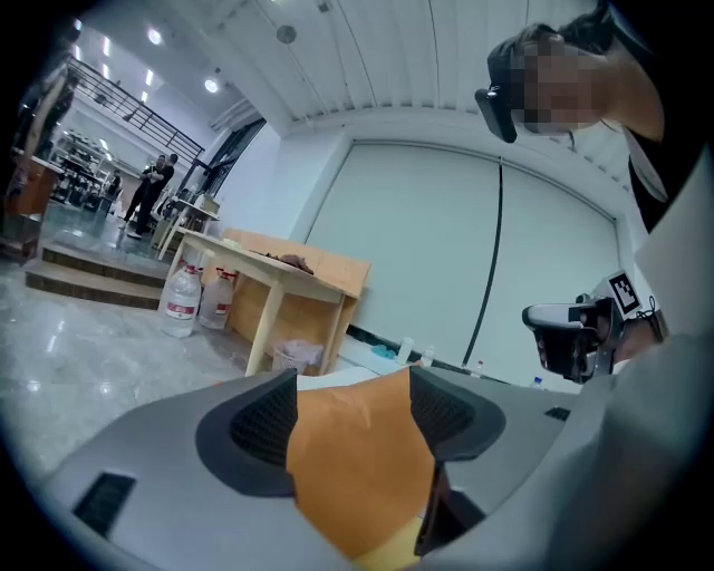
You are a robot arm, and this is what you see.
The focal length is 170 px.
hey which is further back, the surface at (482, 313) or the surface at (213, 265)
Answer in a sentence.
Of the pair the surface at (482, 313) and the surface at (213, 265), the one farther out is the surface at (213, 265).
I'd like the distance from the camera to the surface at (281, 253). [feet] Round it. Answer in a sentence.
Measured from the camera, the surface at (281, 253) is 5 feet away.
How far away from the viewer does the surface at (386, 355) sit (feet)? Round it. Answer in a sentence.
The camera sees the surface at (386, 355) at a depth of 4 feet.
